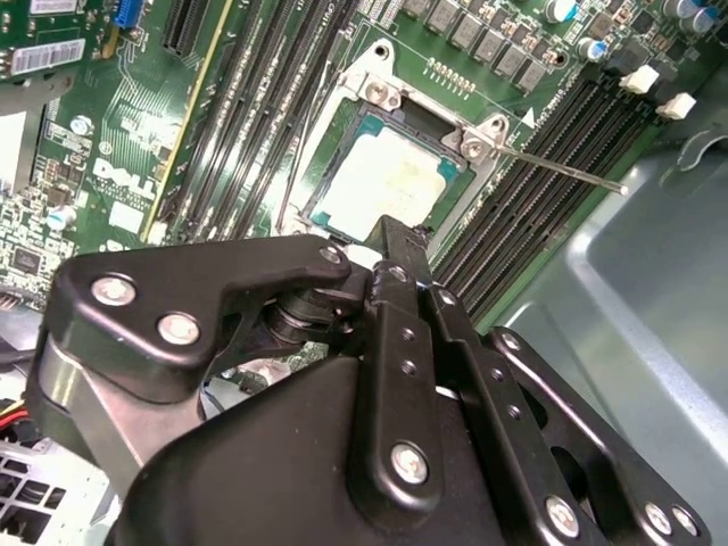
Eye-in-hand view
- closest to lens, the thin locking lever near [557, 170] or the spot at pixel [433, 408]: The spot at pixel [433, 408]
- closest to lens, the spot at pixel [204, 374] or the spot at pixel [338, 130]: The spot at pixel [204, 374]
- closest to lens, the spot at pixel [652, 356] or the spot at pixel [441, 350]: The spot at pixel [441, 350]
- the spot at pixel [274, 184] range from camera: 20 centimetres
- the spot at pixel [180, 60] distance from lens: 17 centimetres
